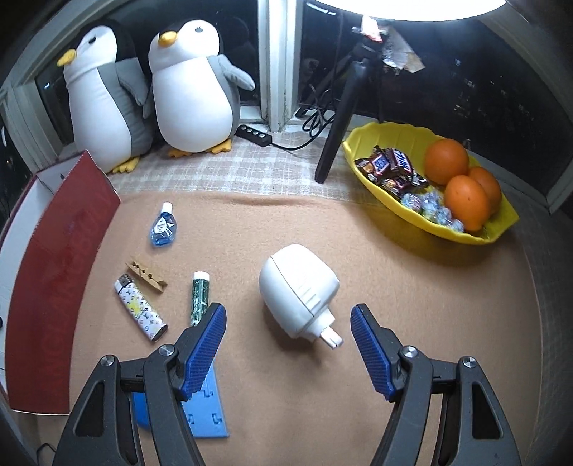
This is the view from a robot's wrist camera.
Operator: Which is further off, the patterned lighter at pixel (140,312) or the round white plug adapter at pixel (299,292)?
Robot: The patterned lighter
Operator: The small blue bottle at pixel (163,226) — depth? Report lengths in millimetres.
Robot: 210 mm
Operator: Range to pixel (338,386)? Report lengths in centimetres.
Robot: 15.7 cm
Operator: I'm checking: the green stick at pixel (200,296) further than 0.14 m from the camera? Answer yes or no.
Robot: Yes
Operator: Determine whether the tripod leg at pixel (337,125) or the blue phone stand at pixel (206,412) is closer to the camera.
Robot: The blue phone stand
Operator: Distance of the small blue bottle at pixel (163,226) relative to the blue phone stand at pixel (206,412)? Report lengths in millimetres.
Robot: 187 mm
